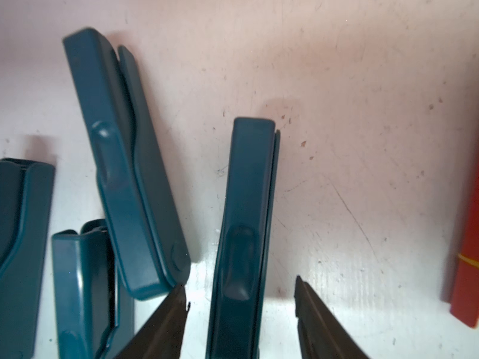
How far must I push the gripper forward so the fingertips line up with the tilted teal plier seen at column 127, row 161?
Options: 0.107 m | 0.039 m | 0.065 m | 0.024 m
0.039 m
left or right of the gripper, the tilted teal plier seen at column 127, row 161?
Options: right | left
left
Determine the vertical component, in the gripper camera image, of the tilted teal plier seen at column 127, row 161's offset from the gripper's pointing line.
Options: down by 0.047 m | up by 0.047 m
up by 0.047 m
